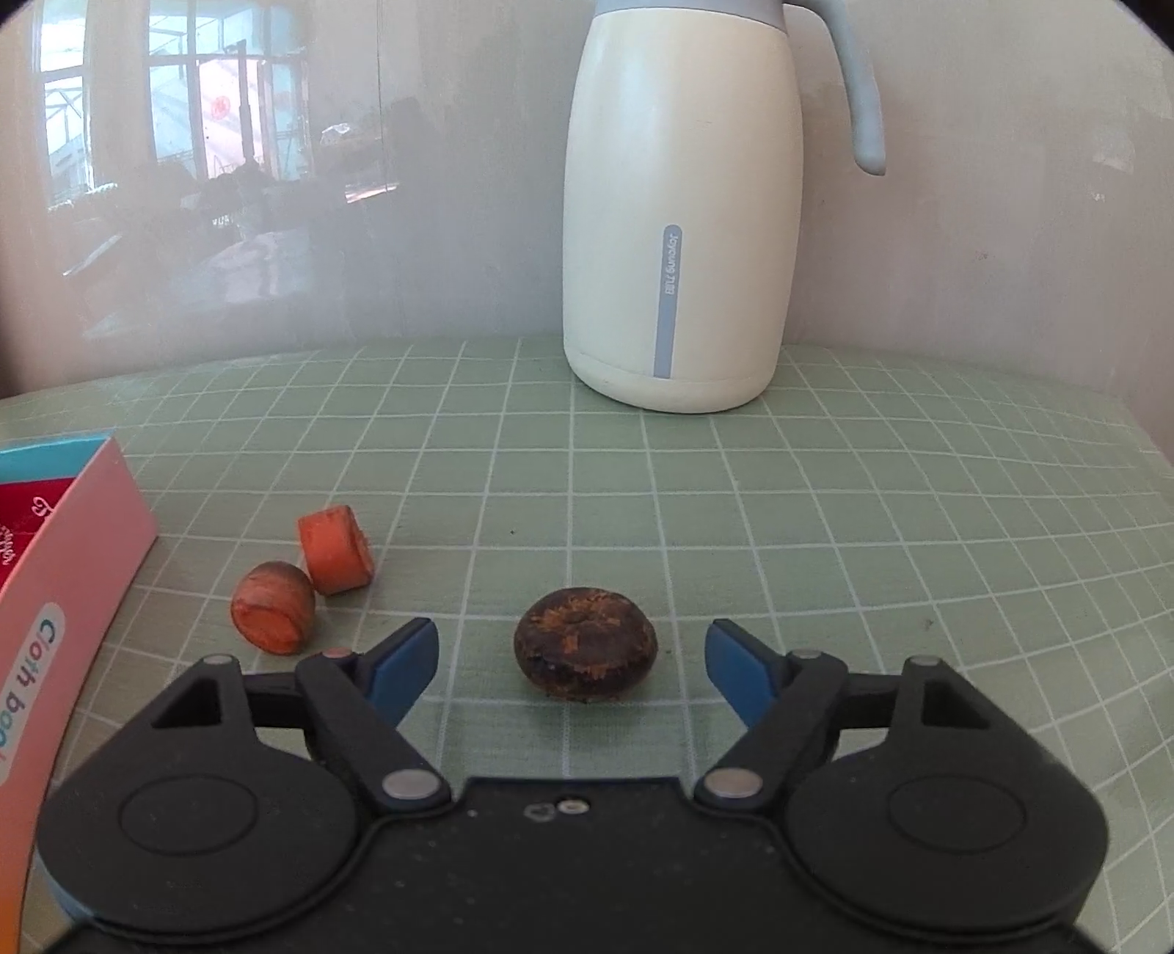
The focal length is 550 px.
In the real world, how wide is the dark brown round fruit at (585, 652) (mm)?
41 millimeters
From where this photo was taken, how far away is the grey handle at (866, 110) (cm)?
19.2 centimeters
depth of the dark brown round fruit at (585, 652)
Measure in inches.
5.6 inches
